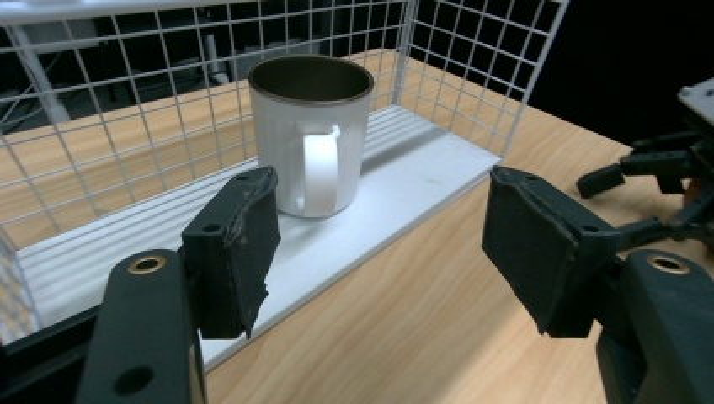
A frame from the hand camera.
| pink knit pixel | no pink knit in this image |
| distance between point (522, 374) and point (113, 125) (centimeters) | 44 |
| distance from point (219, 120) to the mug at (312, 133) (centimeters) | 25 |
